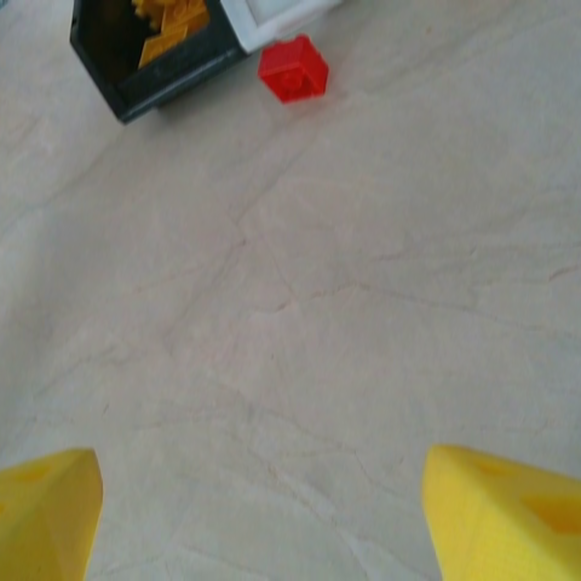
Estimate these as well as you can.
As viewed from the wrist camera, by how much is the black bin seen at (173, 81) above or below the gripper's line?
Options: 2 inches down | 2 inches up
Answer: 2 inches up
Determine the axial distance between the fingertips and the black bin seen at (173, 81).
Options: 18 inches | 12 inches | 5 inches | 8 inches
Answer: 12 inches
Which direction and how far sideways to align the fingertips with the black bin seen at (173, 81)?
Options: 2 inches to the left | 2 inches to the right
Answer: 2 inches to the left
